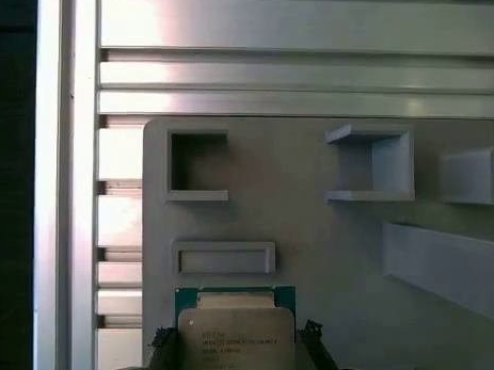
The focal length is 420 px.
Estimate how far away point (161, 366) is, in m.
0.13
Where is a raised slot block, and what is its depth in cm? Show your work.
Pixel: (225, 258)
Endpoints: (177, 256), (274, 256)
Apparent size = 274 - 177 = 97 px
True size: about 5.3 cm
Distance from the camera = focal length * true size / apparent size = 420 * 5.3 / 97 = 22.9 cm
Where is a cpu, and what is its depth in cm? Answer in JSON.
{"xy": [235, 363], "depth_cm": 15.0}
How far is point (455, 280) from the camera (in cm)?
17.8
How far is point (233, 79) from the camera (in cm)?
25.2
